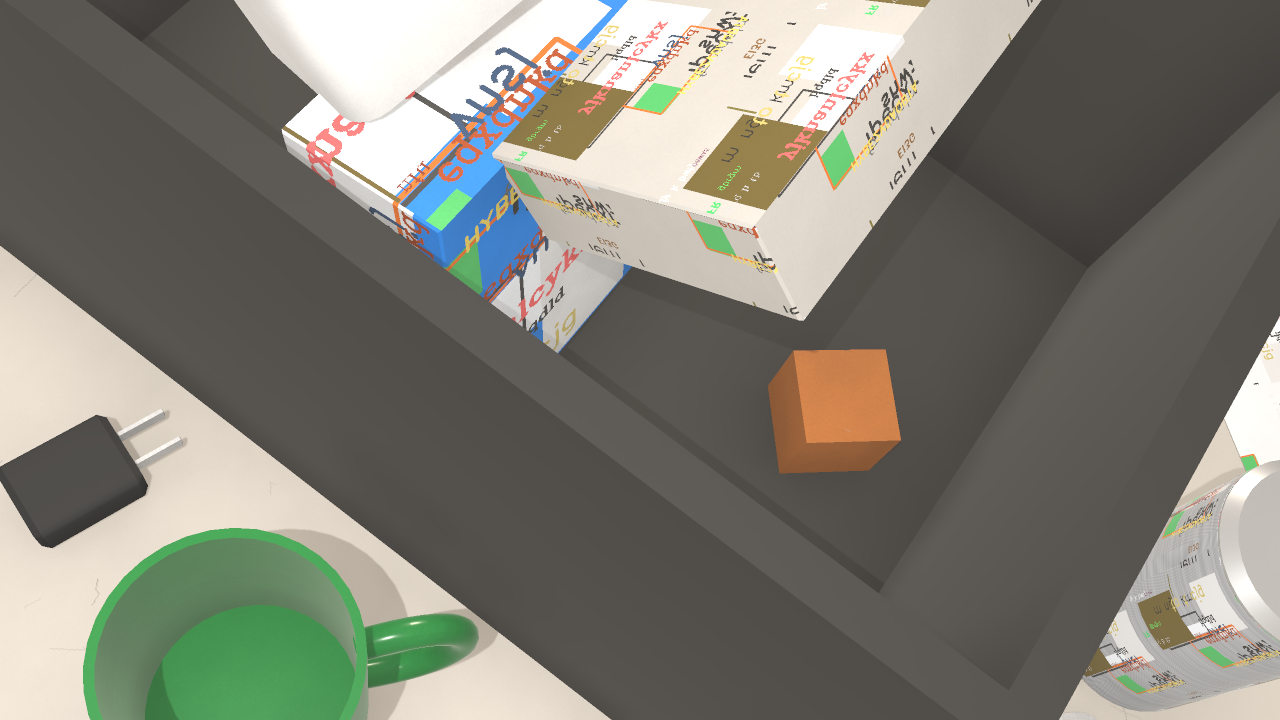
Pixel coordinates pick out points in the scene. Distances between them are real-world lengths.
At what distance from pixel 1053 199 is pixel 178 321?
36.3cm

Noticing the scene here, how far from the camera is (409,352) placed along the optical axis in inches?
12.89

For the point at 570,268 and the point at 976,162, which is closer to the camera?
the point at 570,268

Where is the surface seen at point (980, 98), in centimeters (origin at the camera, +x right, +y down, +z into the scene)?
(14.2, -10.9, 56.7)

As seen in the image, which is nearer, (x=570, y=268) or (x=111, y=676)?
(x=111, y=676)

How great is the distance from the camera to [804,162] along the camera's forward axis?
33.4 centimetres

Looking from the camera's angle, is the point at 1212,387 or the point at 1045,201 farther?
the point at 1045,201

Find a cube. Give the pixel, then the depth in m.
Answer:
[833, 411], 0.513 m

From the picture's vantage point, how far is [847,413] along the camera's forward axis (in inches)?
20.23

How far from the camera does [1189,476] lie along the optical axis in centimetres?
32.3

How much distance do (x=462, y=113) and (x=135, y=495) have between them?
0.648ft

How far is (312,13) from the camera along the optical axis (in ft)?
1.173

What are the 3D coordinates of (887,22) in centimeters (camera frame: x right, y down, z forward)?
(6.5, -8.8, 35.4)

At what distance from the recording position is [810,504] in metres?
0.537

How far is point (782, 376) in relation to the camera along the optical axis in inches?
21.03

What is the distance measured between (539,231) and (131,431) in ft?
0.569

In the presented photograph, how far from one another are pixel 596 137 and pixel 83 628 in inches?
10.20

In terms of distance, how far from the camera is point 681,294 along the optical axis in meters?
0.563
